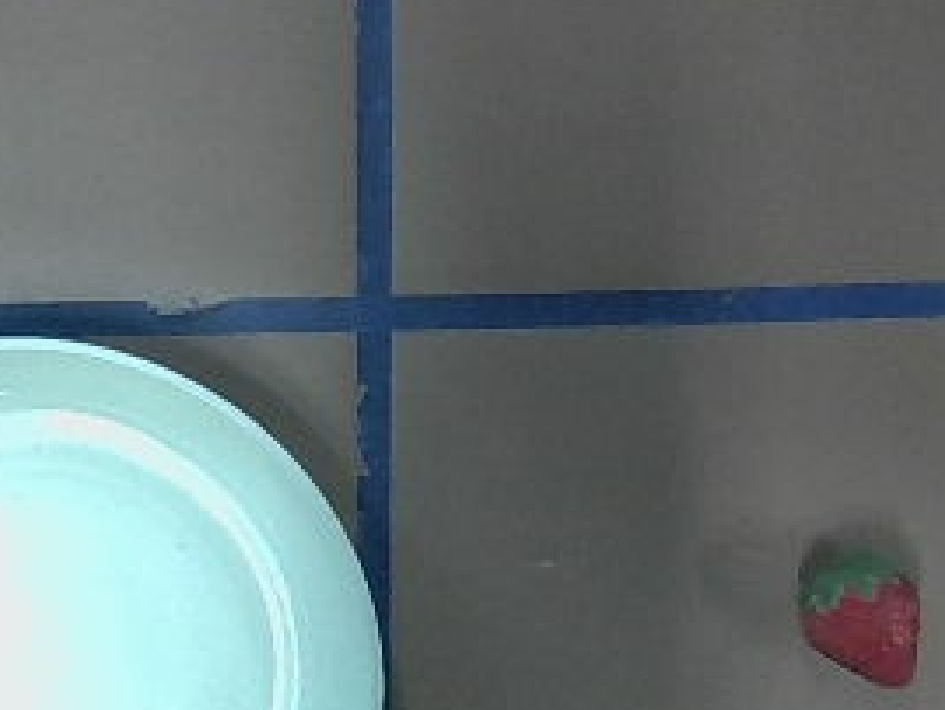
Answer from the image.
width (the strawberry) (cm):
3.1
